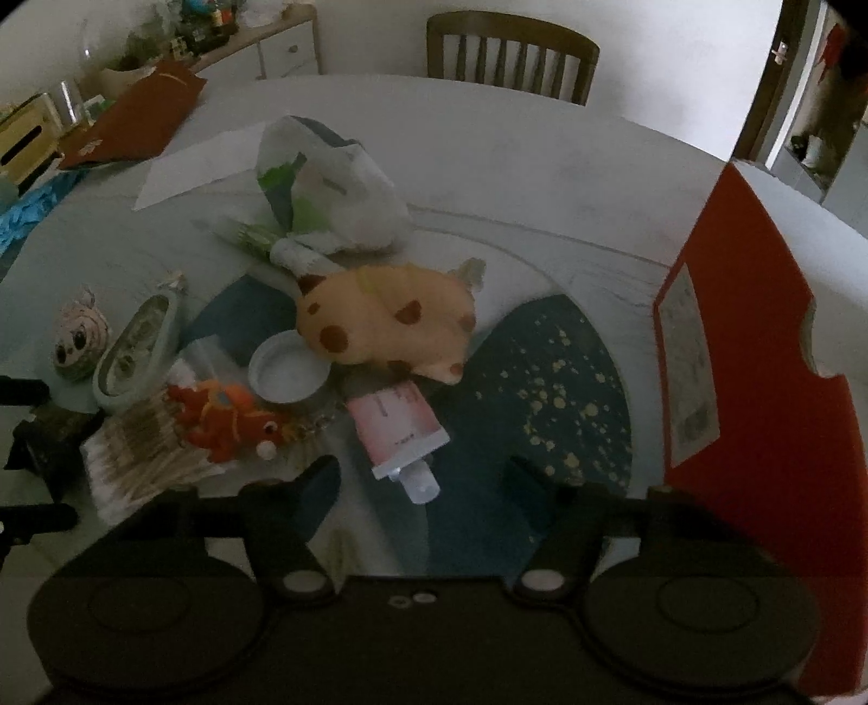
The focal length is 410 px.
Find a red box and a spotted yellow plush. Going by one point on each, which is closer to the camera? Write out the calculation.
Red box: pixel (760, 391), depth ≈ 10.4 cm
Spotted yellow plush: pixel (388, 320), depth ≈ 15.7 cm
Depths: 10.4 < 15.7
Closer: red box
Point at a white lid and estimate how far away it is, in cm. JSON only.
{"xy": [291, 375], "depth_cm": 17.5}
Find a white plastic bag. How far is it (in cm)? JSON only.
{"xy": [337, 185], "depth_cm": 19.4}
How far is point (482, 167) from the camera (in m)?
0.292
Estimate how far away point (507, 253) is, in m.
0.239
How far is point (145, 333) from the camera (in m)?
0.187
